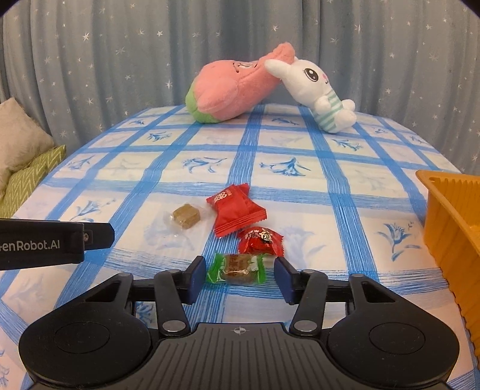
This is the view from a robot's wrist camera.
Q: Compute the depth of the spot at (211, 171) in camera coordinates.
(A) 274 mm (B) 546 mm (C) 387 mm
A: (A) 274 mm
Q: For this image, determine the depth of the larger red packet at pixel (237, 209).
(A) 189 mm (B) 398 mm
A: (A) 189 mm
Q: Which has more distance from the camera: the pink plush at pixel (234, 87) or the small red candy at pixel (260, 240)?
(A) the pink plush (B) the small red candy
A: (A) the pink plush
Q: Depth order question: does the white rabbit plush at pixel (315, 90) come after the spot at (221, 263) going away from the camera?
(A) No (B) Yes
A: (B) Yes
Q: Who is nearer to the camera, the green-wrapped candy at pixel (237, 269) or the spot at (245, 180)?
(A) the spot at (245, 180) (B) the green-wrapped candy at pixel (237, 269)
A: (B) the green-wrapped candy at pixel (237, 269)
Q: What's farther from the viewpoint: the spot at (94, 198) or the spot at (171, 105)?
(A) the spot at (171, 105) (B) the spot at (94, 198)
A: (A) the spot at (171, 105)
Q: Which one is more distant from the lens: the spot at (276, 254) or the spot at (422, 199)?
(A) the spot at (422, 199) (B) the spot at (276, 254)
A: (A) the spot at (422, 199)
